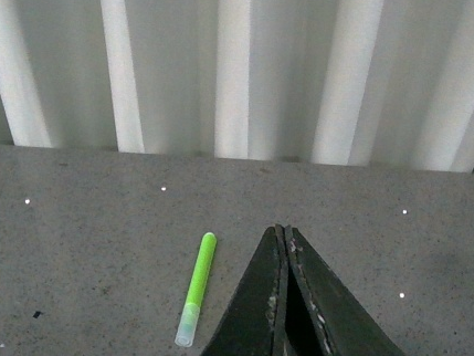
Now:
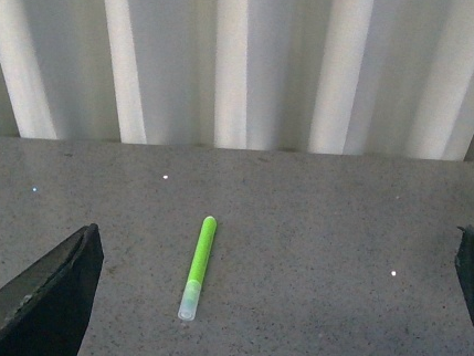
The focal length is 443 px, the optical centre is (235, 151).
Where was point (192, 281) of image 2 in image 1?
[190, 304]
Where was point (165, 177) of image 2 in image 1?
[163, 189]
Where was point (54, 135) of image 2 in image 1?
[49, 143]
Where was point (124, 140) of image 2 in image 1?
[121, 149]
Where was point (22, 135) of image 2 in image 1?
[16, 143]
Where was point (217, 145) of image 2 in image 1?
[217, 154]
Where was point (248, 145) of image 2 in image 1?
[249, 155]
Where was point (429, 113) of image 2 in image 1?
[437, 123]
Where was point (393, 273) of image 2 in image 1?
[402, 295]
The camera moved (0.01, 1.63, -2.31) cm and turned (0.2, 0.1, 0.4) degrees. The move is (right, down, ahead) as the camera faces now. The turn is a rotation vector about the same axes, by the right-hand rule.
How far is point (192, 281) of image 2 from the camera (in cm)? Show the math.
Same point in image 1: (190, 304)
Lens distortion: small
With the camera's turn undone = (190, 304) rotated by (-0.2, -0.1, -0.4) degrees = (190, 306)
Shift in y = 306 - 281 = 25 px
Pixels from centre = 306 - 151 = 155 px
Depth = (focal length * move down - pixels from centre * move ahead) / shift = (443 * 1.63 - 155 * (-2.31)) / 25 = (722.09 - (-358.05)) / 25 = 1080.14 / 25 = 43.2 cm
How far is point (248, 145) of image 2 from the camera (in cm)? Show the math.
Same point in image 1: (249, 155)
Lens distortion: small
With the camera's turn undone = (249, 155) rotated by (-0.2, -0.1, -0.4) degrees = (248, 156)
Shift in y = 156 - 145 = 11 px
Pixels from centre = 156 - 151 = 5 px
Depth = (focal length * move down - pixels from centre * move ahead) / shift = (443 * 1.63 - 5 * (-2.31)) / 11 = (722.09 - (-11.55)) / 11 = 733.64 / 11 = 66.7 cm
